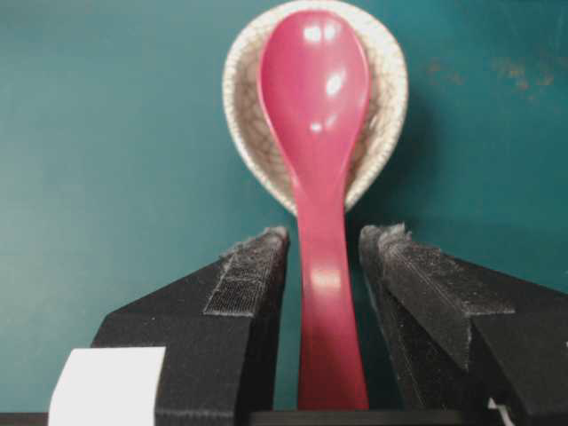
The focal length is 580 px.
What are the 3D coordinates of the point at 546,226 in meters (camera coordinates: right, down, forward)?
(0.089, 0.002, 0.194)

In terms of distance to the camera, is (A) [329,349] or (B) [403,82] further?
(B) [403,82]

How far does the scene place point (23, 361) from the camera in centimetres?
17.8

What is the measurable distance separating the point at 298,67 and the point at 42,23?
4.92 inches

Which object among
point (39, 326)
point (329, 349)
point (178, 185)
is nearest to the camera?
point (329, 349)

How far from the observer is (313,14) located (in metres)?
0.200

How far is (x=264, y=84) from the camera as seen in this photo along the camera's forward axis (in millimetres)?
196

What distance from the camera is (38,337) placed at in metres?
0.182

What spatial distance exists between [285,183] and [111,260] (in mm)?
65

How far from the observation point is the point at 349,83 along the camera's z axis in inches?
7.68

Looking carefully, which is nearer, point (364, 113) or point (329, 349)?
point (329, 349)

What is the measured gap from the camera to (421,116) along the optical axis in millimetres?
218

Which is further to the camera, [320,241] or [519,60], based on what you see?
[519,60]

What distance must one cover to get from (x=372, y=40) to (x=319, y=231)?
0.077m

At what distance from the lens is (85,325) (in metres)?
0.183

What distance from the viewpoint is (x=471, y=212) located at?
0.198m

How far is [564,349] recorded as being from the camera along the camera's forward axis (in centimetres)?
8.1

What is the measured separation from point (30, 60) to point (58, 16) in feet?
0.088

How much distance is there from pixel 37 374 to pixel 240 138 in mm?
96

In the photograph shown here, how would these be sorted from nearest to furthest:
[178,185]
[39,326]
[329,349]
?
[329,349]
[39,326]
[178,185]

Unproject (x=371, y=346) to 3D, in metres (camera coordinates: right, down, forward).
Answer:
(0.028, 0.038, 0.177)

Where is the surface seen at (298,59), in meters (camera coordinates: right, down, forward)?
(0.006, -0.057, 0.201)
